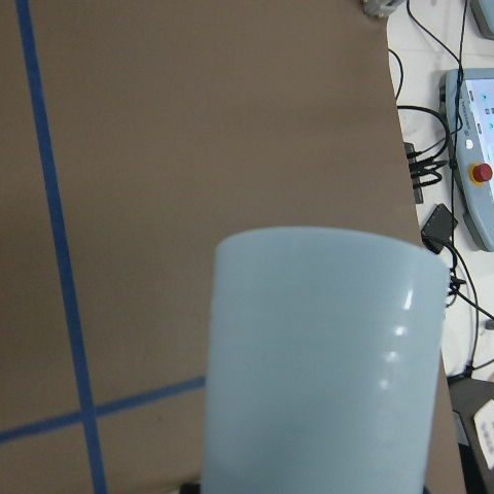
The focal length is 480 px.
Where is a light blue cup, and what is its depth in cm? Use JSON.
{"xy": [327, 316], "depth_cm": 11.5}
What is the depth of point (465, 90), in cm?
76.0
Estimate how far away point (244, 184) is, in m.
0.471
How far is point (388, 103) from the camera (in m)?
0.573
